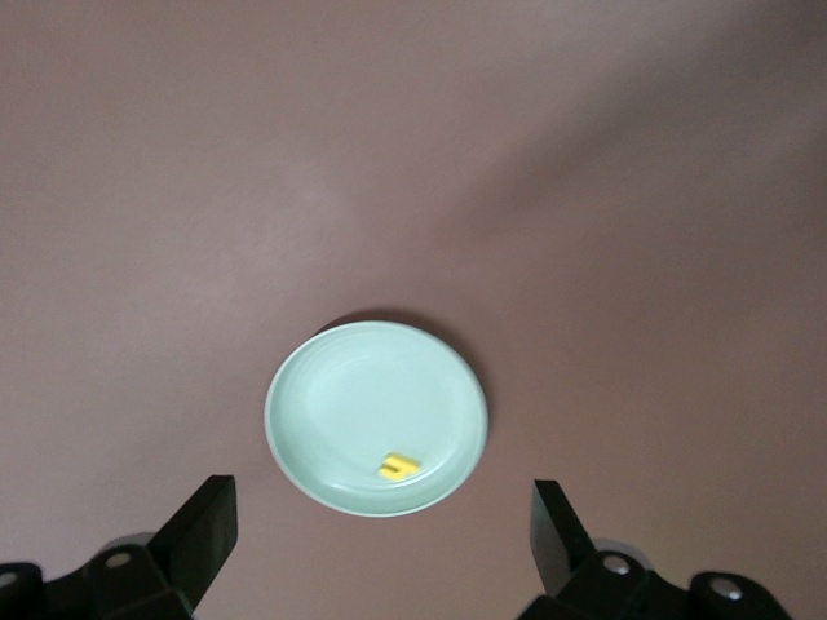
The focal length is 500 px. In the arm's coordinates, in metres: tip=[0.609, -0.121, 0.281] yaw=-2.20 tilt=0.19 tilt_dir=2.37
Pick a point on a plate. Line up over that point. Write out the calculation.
Plate: at (377, 412)
Going straight down, the gripper lands at: (414, 297)
Error right in the image ≈ -0.035 m
Error up in the image ≈ -0.111 m
Image right, in the arm's axes = (cos(yaw), sin(yaw)) = (cos(-2.20), sin(-2.20)) = (-0.589, -0.808)
Image up, in the arm's axes = (-sin(yaw), cos(yaw)) = (0.808, -0.589)
Move = error right × image right + error up × image up = -0.035 × (-0.589, -0.808) + (-0.111) × (0.808, -0.589) = (-0.069, 0.094) m
Goal = tip + move = (0.609, -0.121) + (-0.069, 0.094) = (0.540, -0.027) m
Length of the move = √((-0.069)² + 0.094²) = 0.117 m
Already lined up (within 0.02 m)? 0.117 ≥ 0.02, so no
